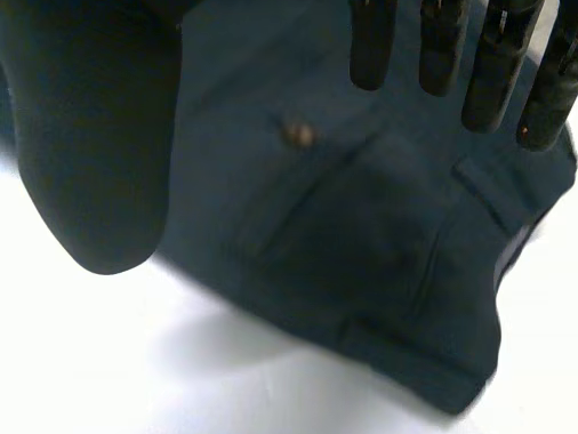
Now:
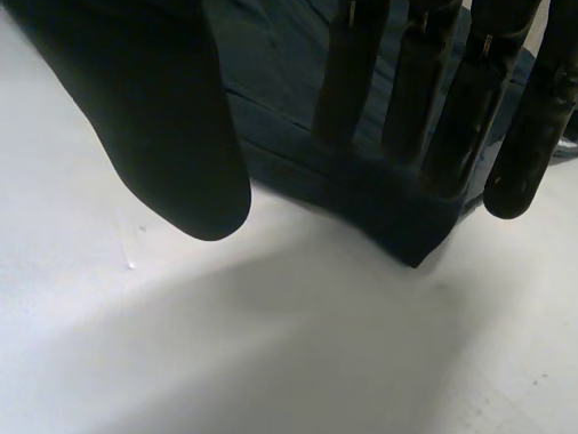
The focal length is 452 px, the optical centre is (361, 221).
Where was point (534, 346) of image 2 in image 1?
out of view
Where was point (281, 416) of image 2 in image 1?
out of view
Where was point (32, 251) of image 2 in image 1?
[199, 374]
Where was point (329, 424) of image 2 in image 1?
out of view
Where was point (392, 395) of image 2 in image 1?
out of view
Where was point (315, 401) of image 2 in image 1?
out of view
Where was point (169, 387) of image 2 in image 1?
out of view
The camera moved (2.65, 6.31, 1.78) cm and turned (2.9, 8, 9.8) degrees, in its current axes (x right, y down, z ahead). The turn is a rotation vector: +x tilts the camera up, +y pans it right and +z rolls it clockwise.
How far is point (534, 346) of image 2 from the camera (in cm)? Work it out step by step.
In image 1: out of view, so can't triangulate
Depth by eye ~ 17.9 cm
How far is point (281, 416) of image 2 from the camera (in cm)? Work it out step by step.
In image 1: out of view, so can't triangulate
Depth by eye ~ 11.7 cm
